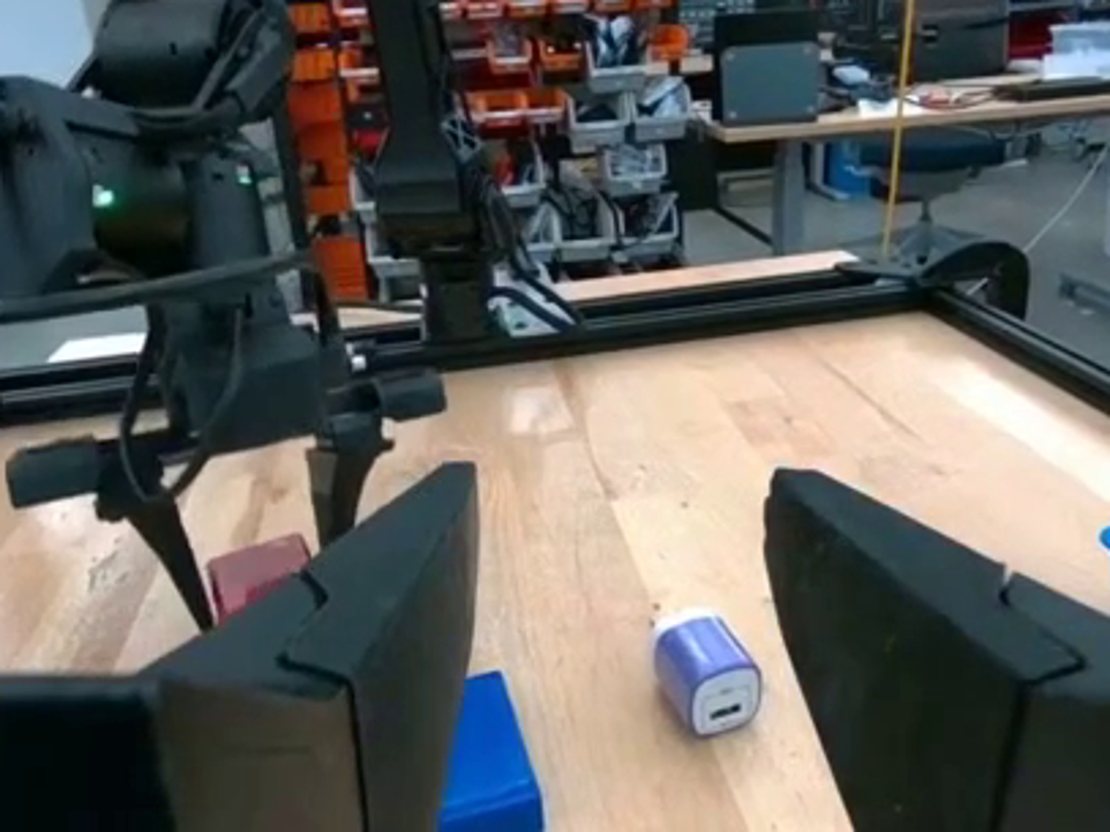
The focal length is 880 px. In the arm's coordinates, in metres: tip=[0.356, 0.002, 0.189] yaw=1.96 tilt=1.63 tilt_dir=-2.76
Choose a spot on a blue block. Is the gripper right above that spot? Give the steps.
Blue block: pixel (489, 786)
Spot straight below the gripper: below the picture
Error right in the picture ≈ -0.043 m
Error up in the picture ≈ 0.131 m
Picture right, in the arm's axes = (cos(yaw), sin(yaw)) = (cos(1.96), sin(1.96)) = (-0.379, 0.925)
Picture up, in the arm's axes = (-sin(yaw), cos(yaw)) = (-0.925, -0.379)
Move = error right × picture right + error up × picture up = -0.043 × (-0.379, 0.925) + 0.131 × (-0.925, -0.379) = (-0.105, -0.089) m
New position = tip + move = (0.356, 0.002) + (-0.105, -0.089) = (0.251, -0.087) m
Distance to move = √((-0.105)² + (-0.089)²) = 0.138 m
Lined up (within 0.02 m)? 0.138 ≥ 0.02, so no
